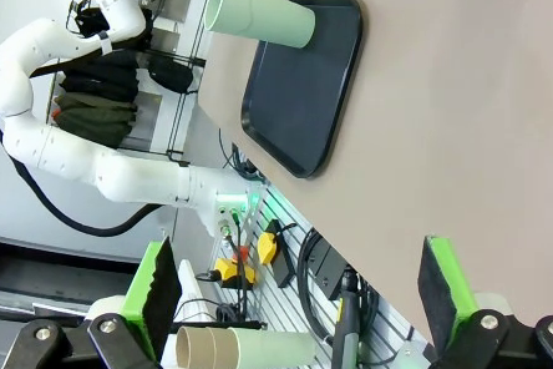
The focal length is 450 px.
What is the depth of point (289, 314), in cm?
88.7
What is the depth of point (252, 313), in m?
1.03
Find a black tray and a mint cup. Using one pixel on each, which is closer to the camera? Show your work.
Black tray: at (298, 86), depth: about 71.2 cm
Mint cup: at (242, 9), depth: about 63.0 cm
Compare the depths: 63.0 < 71.2
Closer: mint cup
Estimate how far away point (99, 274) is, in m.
5.36
